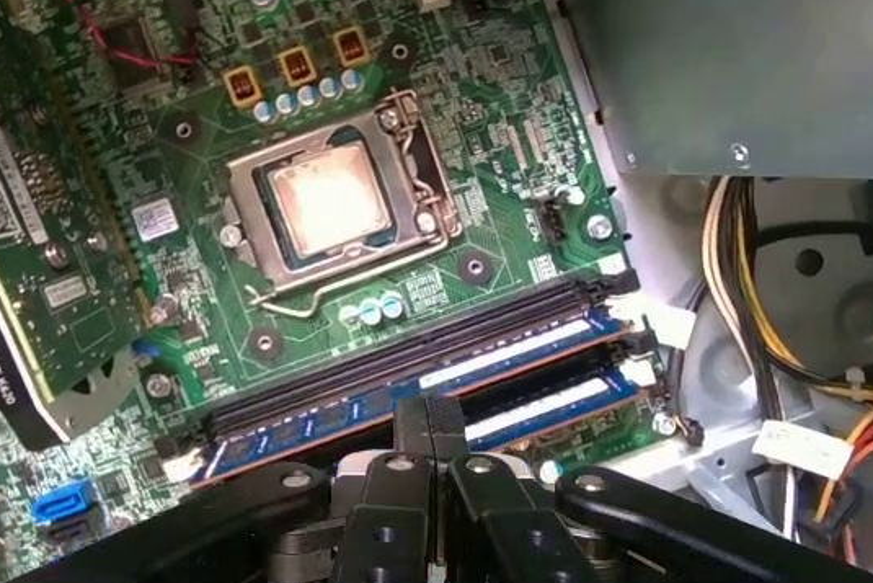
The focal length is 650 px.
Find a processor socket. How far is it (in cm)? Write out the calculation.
Location: (348, 195)
Edges: (231, 247), (437, 161)
Size in the image = √((437 − 231)² + (247 − 161)²) = 223 px
Actual size ≈ 7.4 cm
Distance = focal length × actual size / size in the image = 650 × 7.4 / 223 = 21.6 cm
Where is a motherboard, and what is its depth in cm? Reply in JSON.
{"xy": [250, 124], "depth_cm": 21.1}
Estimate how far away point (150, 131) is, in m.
0.21
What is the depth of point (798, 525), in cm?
21.1
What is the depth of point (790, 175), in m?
0.13
